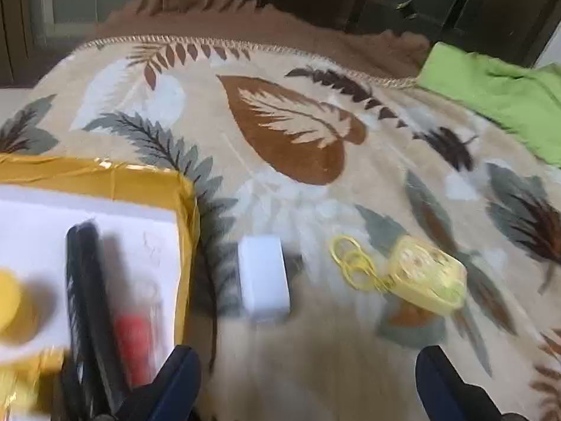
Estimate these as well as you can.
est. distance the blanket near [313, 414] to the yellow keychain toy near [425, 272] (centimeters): 12.9
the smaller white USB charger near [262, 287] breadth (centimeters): 2.8
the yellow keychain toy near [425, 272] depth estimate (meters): 0.257
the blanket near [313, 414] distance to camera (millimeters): 199
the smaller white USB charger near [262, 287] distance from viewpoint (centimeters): 20.6
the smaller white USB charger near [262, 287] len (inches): 2.0
